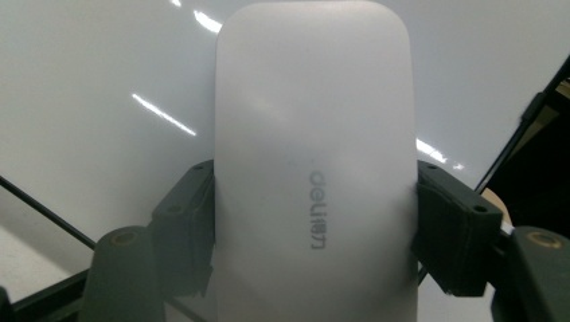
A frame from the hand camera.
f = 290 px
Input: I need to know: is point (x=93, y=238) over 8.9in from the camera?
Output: No
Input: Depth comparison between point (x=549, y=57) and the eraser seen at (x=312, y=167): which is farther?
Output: Point (x=549, y=57)
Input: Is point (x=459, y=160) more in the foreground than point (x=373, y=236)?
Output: No
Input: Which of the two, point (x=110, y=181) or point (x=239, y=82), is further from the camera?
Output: Point (x=110, y=181)
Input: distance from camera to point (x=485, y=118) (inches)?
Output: About 4.5in
